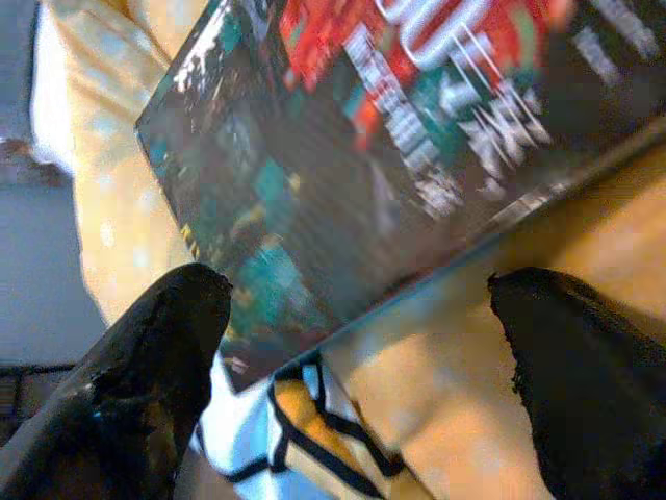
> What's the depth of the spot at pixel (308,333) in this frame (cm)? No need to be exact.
About 13 cm.
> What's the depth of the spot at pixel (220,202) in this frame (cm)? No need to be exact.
About 16 cm.
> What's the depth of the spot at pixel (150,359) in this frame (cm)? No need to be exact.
About 7 cm.
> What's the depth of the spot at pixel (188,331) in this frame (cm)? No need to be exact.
About 8 cm.
